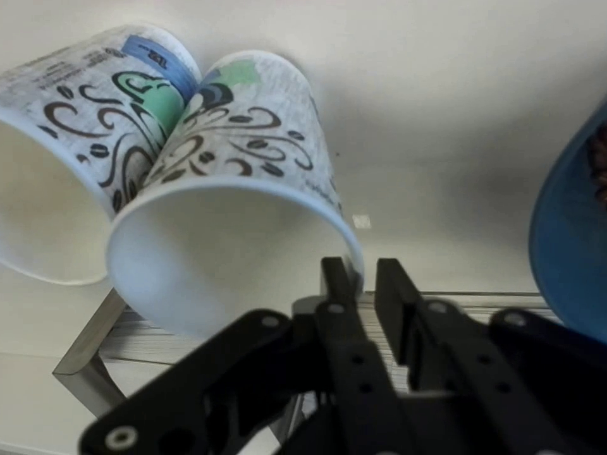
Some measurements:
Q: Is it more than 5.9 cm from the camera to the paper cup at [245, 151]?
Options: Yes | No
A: Yes
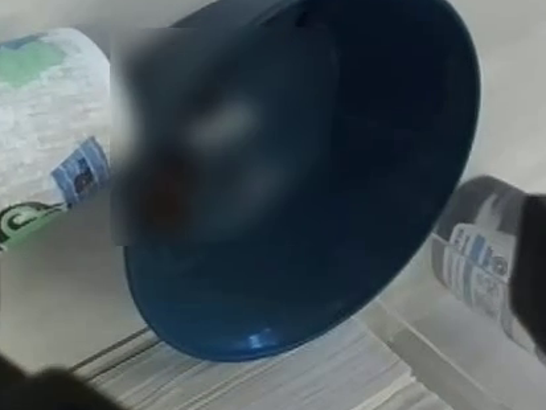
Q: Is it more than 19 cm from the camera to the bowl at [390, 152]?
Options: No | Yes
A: Yes
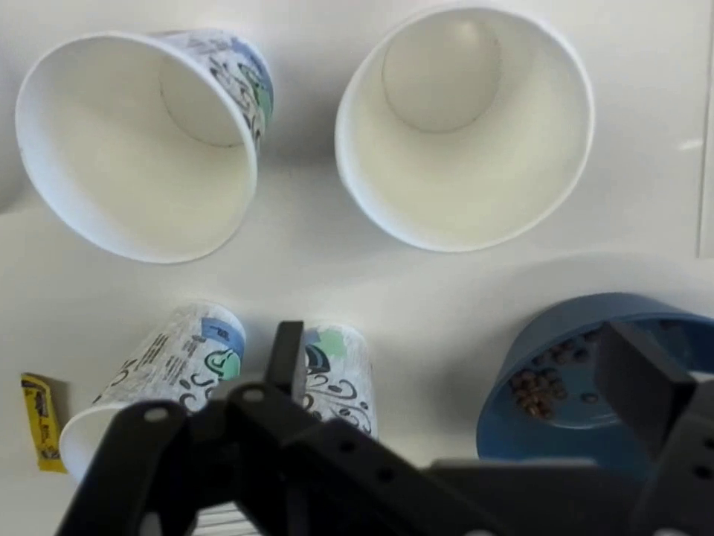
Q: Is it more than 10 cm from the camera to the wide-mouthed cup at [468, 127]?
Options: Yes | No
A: Yes
